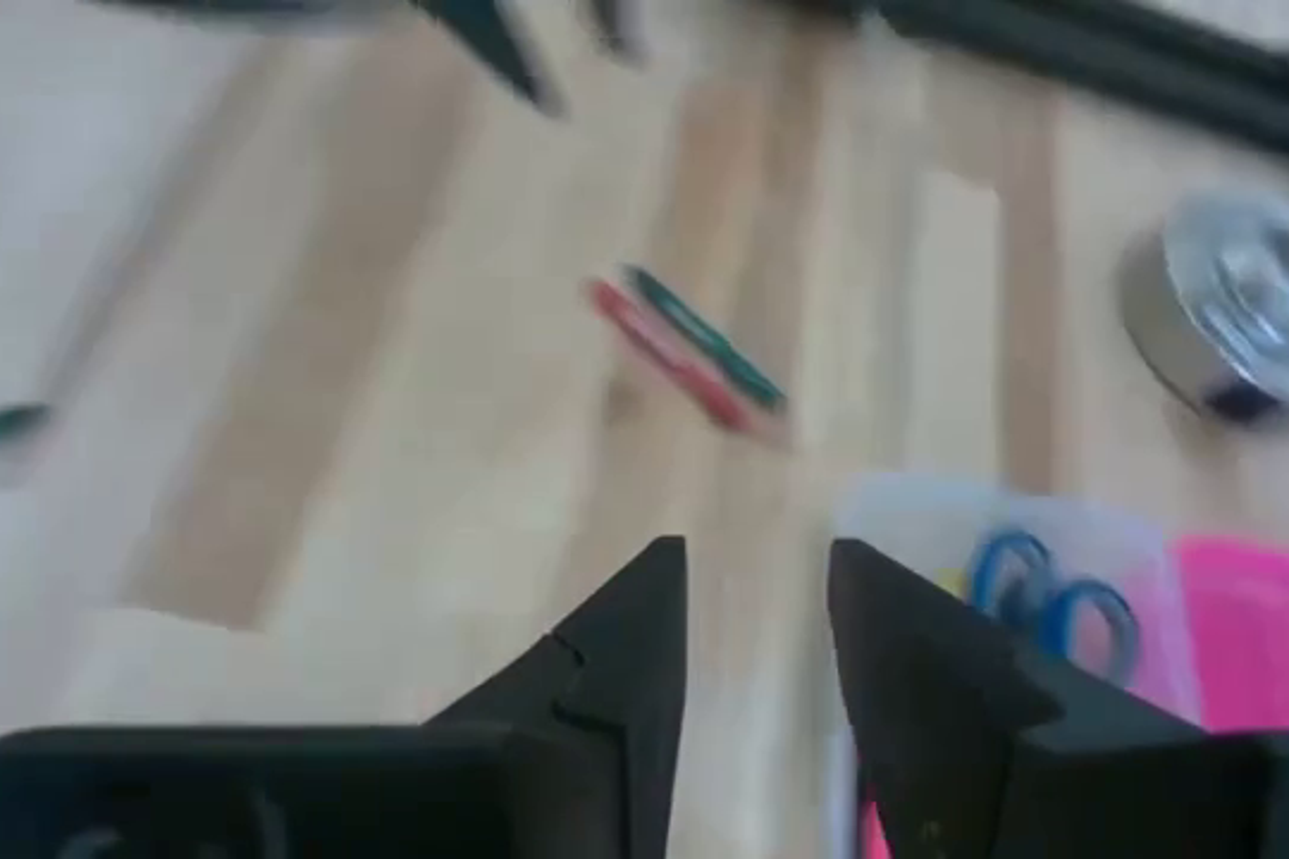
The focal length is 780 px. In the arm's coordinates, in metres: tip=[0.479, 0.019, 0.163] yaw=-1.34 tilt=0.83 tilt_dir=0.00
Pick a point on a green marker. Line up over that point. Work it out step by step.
Green marker: at (688, 323)
Going straight down, the gripper lands at: (594, 703)
Gap right in the image ≈ 0.032 m
Gap up in the image ≈ 0.157 m
Image right, in the arm's axes = (cos(yaw), sin(yaw)) = (cos(-1.34), sin(-1.34)) = (0.229, -0.973)
Image up, in the arm's axes = (-sin(yaw), cos(yaw)) = (0.973, 0.229)
Move = gap right · image right + gap up · image up = 0.032 · (0.229, -0.973) + 0.157 · (0.973, 0.229) = (0.160, 0.005) m
Target = tip + move = (0.479, 0.019) + (0.160, 0.005) = (0.639, 0.024) m
Distance to move = √(0.160² + 0.005²) = 0.160 m
Lined up to begin with (within 0.02 m)? 0.160 ≥ 0.02, so no
